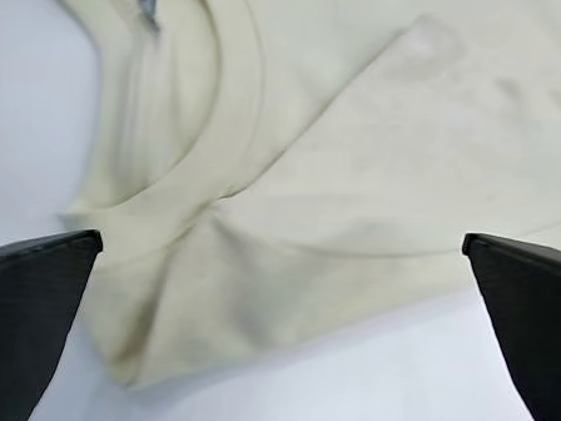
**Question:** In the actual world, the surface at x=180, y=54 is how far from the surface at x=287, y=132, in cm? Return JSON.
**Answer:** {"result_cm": 5.1}

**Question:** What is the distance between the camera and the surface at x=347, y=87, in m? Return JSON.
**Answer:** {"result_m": 0.156}

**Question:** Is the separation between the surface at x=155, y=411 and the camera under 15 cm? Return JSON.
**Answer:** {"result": true}

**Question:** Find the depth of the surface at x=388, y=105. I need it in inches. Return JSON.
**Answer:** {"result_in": 6.1}

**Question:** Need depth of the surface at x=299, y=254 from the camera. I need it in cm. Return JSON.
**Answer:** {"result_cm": 13.1}

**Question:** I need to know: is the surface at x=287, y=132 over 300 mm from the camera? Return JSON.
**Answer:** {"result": false}

